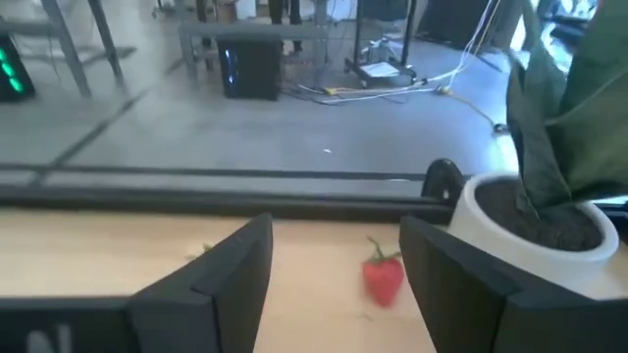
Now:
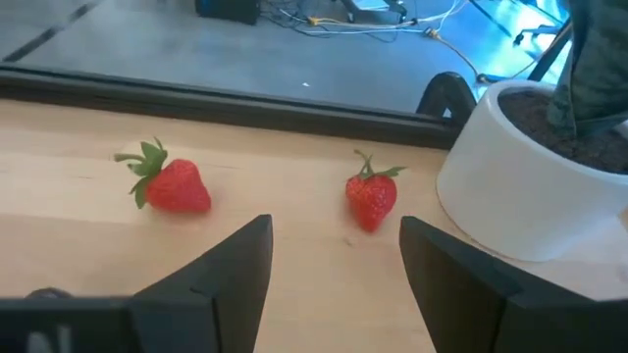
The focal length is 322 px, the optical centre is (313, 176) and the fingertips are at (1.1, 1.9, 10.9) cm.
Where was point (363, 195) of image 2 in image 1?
[376, 277]
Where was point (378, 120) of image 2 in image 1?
[387, 207]
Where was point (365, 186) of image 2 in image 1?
[377, 269]
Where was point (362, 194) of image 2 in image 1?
[375, 276]
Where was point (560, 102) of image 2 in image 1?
[522, 193]
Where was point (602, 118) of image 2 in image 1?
[555, 206]
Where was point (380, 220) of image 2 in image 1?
[393, 296]
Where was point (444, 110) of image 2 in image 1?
[443, 191]
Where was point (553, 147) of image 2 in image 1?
[522, 230]
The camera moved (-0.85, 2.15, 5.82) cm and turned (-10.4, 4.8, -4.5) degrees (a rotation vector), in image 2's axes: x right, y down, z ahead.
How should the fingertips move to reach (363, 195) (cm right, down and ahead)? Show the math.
Same point in image 1: (376, 277)
Lens distortion: small
With the camera's turn undone = (376, 277) rotated by (10.4, -4.8, 4.5) degrees = (341, 218)
Parallax in y = 218 - 195 = 23 px
Pixels from centre = 218 - 176 = 42 px
Depth = (focal length * move down - pixels from centre * move ahead) / parallax = (322 * 2.15 - 42 * 5.82) / 23 = (692.3 - 244.44) / 23 = 447.86 / 23 = 19.5 cm
Right of the camera = (x - centre x) * depth / focal length = (363 - 313) * 19.5 / 322 = 3.0 cm
Down from the camera = (y - centre y) * depth / focal length = (195 - 176) * 19.5 / 322 = 1.2 cm
Offset = (right, down, depth) - fingertips = (3.0, 1.2, 19.5) - (1.1, 1.9, 10.9) = (1.9, -0.7, 8.6) cm
Between the fingers? no
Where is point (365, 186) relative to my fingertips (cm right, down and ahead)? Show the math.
Same point in image 1: (377, 269)
Lens distortion: small
With the camera's turn undone = (377, 269) rotated by (10.4, -4.8, 4.5) degrees = (343, 211)
Parallax in y = 211 - 186 = 25 px
Pixels from centre = 211 - 176 = 35 px
Depth = (focal length * move down - pixels from centre * move ahead) / parallax = (322 * 2.15 - 35 * 5.82) / 25 = (692.3 - 203.7) / 25 = 488.6 / 25 = 19.5 cm
Right of the camera = (x - centre x) * depth / focal length = (365 - 313) * 19.5 / 322 = 3.1 cm
Down from the camera = (y - centre y) * depth / focal length = (186 - 176) * 19.5 / 322 = 0.6 cm
Offset = (right, down, depth) - fingertips = (3.1, 0.6, 19.5) - (1.1, 1.9, 10.9) = (2.0, -1.3, 8.6) cm
Between the fingers? no
